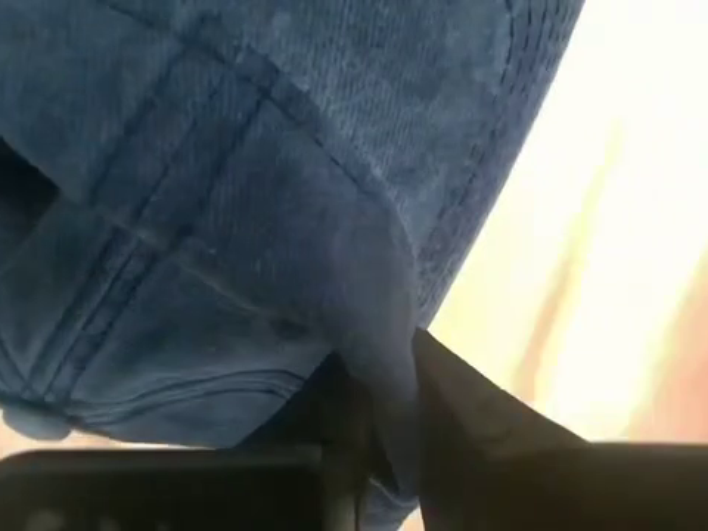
Question: Find the real distance, not the image one, between point x=401, y=339 and point x=599, y=242. Give it in cm. Roughly is fine.
Answer: 9 cm

Question: I need to know which of point x=539, y=227 and point x=475, y=450 is farther from the camera.
Answer: point x=539, y=227

Question: Which is nearer in depth, point x=401, y=339 or point x=460, y=472?
Answer: point x=460, y=472

Question: which is deeper point x=629, y=52 or point x=667, y=388
Answer: point x=667, y=388

Question: What's the distance from my viewpoint to point x=599, y=242? Give it in cm. Roughly is fine.
Answer: 15 cm

